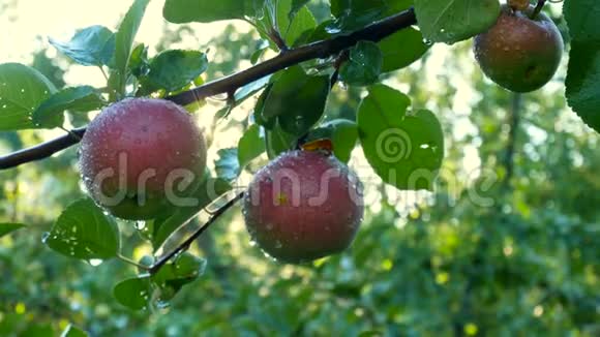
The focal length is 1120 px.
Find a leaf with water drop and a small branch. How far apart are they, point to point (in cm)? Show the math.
Leaf with water drop: at (399, 140), depth: about 71.0 cm
Small branch: at (193, 235), depth: about 67.0 cm
Gap across the image: about 13.9 cm
Depth gap = 71.0 - 67.0 = 4.0 cm
Total distance = sqrt(gap across the image^2 + depth gap^2) = sqrt(13.9^2 + 4.0^2) = 14.5 cm
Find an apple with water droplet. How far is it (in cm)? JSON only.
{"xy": [142, 157], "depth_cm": 57.2}
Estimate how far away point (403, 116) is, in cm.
70.5
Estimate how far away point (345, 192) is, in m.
0.639
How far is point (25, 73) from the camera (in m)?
0.625
